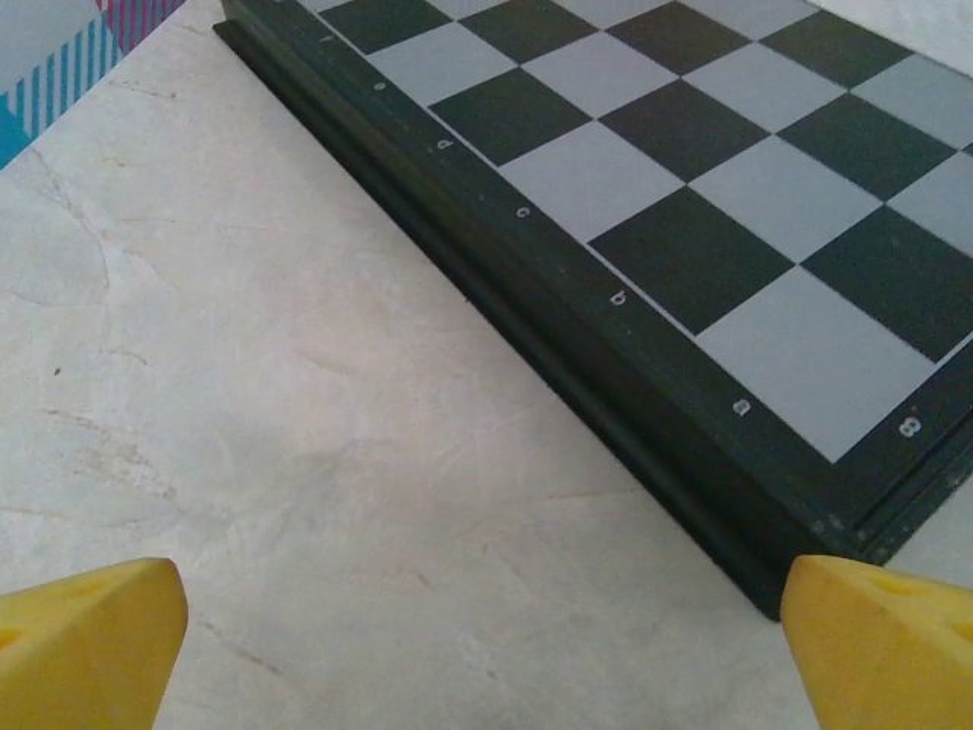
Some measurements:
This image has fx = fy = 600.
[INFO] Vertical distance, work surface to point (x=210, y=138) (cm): 0.0
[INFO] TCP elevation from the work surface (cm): 6.1
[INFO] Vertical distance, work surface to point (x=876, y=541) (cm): 4.0
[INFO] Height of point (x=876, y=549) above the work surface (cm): 4.0
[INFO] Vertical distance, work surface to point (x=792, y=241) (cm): 4.0
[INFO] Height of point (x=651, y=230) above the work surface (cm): 4.0
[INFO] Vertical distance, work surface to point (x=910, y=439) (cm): 4.0
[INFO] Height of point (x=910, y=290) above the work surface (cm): 4.0
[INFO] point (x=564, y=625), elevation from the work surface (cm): 0.0
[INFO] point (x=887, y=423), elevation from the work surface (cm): 4.0
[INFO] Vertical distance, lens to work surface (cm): 15.8
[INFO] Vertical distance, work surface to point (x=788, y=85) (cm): 4.0
